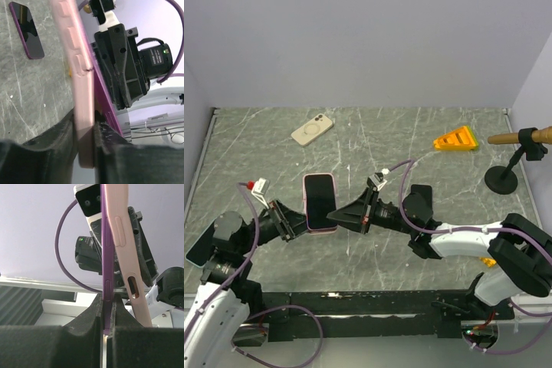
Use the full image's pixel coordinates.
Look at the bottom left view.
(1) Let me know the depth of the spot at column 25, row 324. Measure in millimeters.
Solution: Roughly 3743 millimeters.
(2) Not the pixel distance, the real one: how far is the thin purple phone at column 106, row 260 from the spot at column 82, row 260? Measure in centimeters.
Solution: It's about 22.1 centimeters.
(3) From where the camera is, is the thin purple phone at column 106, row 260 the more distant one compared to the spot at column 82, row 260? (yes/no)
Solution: No
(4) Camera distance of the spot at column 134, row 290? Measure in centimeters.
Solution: Looks like 11.1 centimeters.
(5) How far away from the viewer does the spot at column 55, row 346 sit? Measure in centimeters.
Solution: I'd estimate 3.3 centimeters.
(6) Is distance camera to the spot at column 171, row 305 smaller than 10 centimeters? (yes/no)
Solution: No
